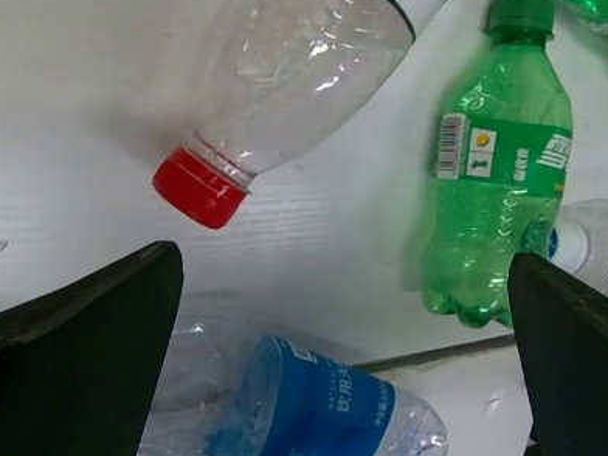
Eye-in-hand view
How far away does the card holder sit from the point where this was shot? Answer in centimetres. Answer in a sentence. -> I can't find the card holder in this picture.
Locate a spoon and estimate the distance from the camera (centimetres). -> I can't spot any spoon.
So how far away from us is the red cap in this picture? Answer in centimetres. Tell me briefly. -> 21.8 cm, roughly.
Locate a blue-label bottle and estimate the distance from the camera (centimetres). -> (312, 436), 26.7 cm
